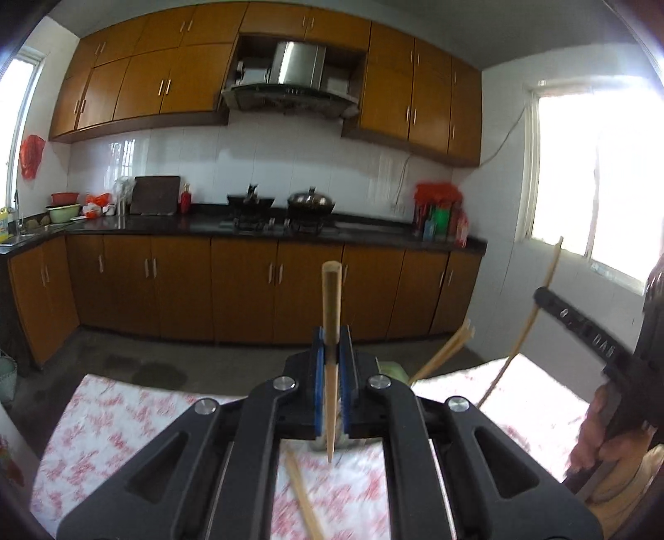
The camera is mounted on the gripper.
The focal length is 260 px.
Operator: In this picture, how far from the camera is point column 217, row 150? (Unit: meters)
Robot: about 1.63 m
Operator: which one is more distant point column 421, row 264 or point column 391, row 174
Robot: point column 391, row 174
Operator: What is the distance between point column 188, row 77 and point column 316, row 149, measured point to point? (Unit: meters)
Robot: about 1.12 m
Operator: Say the depth of point column 316, row 149. (Unit: meters)
Robot: about 1.81 m
Operator: Between point column 446, row 68 and point column 188, row 77, what's closest to the camera?
Robot: point column 188, row 77
Operator: If I drew a straight line from point column 242, row 210 to point column 217, row 150, how long would it be? (Unit: meters)
Robot: about 0.62 m
